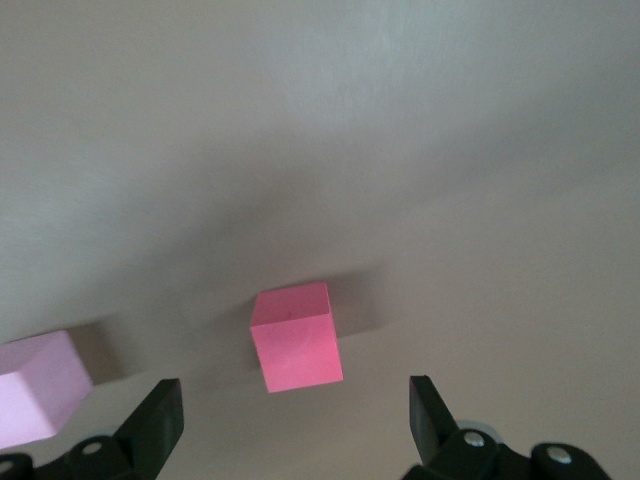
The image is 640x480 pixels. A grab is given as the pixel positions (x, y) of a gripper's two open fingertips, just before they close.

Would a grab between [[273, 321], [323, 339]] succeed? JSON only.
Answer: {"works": false, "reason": "too_narrow"}

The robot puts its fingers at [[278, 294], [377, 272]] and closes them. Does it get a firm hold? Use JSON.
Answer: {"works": false, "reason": "finger_hits_object"}

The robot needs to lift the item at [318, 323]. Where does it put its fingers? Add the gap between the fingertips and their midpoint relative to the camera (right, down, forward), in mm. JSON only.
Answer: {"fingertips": [[250, 340], [349, 323]], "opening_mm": 80, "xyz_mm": [-18, 73, 311]}

